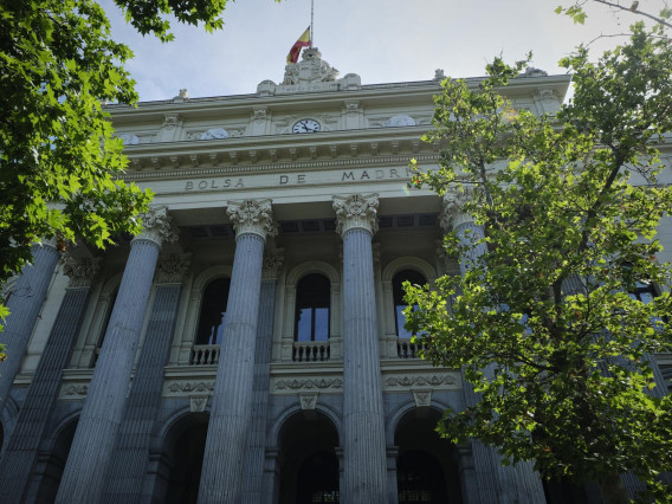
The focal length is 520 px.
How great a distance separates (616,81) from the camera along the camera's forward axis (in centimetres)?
870

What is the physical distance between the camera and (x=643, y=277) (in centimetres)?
871

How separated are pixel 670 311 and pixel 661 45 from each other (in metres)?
4.30

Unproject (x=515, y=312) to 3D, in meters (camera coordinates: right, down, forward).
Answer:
(2.91, 0.99, 8.49)

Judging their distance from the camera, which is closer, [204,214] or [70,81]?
[70,81]

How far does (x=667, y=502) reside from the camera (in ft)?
22.9

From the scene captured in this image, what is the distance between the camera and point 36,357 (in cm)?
1796

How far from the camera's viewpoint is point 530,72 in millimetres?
20144

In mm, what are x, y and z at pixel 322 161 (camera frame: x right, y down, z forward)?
(-473, -3111, 17743)

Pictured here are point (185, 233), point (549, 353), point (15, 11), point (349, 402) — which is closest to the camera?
point (15, 11)

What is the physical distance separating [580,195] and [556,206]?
1.70 feet

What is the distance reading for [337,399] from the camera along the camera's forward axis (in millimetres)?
15984

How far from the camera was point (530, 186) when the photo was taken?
877 cm

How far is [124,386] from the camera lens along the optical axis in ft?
46.3

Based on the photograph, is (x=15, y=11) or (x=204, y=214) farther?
(x=204, y=214)

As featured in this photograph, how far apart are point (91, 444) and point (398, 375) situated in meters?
8.80

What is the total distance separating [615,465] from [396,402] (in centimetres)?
927

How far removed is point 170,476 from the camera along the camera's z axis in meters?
16.5

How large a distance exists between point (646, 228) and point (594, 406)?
328 cm

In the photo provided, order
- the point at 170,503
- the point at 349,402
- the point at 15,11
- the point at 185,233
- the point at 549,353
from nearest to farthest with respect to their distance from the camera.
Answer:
the point at 15,11, the point at 549,353, the point at 349,402, the point at 170,503, the point at 185,233

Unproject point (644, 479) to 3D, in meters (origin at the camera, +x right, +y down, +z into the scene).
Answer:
(4.03, 2.98, 6.87)

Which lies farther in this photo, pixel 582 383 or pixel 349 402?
pixel 349 402

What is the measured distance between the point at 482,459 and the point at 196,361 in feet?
31.4
